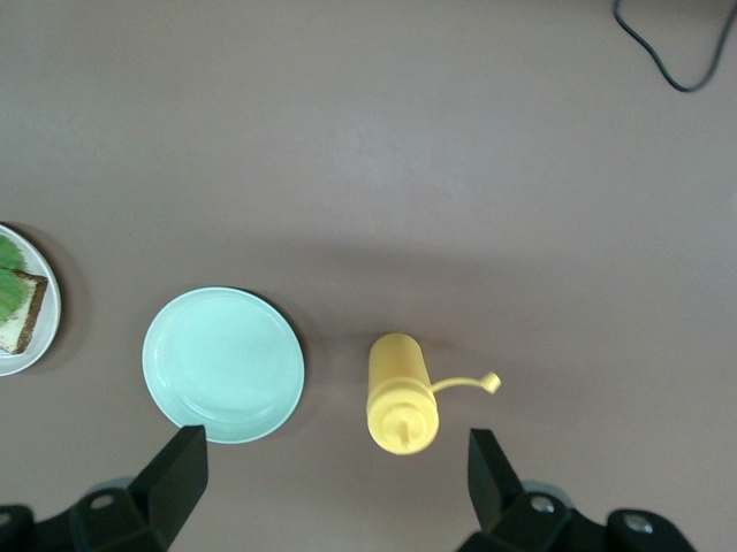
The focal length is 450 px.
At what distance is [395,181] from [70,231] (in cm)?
40.1

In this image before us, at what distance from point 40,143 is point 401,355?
49.2 centimetres

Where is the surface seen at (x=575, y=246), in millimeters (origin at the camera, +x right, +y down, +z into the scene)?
(235, -36, 513)

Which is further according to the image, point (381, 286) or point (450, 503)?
point (450, 503)

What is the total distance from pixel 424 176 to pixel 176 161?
29.0 centimetres

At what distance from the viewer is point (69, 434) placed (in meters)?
0.59

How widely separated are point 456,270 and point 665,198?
0.25 meters

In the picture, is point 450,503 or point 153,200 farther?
point 450,503

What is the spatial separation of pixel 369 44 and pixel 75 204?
1.302 ft

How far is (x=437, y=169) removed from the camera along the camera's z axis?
0.51 metres

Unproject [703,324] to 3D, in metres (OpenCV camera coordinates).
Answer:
(0.391, 0.055, 0.520)

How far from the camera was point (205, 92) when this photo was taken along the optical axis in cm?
50.5

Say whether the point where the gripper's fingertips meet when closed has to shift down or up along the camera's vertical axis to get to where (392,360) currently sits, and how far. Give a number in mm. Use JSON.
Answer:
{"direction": "down", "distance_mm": 24}

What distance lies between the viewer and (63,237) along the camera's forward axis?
543mm

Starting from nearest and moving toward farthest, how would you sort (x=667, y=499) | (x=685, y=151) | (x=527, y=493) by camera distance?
(x=527, y=493), (x=685, y=151), (x=667, y=499)

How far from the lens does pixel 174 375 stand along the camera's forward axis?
1.819 feet

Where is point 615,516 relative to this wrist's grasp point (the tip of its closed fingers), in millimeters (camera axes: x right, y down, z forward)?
(66, -6, -64)

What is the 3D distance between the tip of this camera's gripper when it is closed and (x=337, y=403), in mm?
411

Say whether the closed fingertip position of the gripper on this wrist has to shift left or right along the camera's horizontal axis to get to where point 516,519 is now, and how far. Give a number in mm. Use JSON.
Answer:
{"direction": "right", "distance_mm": 44}

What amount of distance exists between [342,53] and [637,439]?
58.1 cm

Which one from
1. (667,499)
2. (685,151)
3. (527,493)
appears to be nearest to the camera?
(527,493)

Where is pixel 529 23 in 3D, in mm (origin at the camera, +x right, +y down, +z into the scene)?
(170, -274, 475)

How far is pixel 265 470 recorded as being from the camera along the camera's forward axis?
0.58 meters

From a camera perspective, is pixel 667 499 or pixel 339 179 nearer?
pixel 339 179

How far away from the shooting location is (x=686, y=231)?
0.50 metres

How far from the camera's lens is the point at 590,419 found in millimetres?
547

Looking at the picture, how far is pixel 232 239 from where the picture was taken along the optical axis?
53.3cm
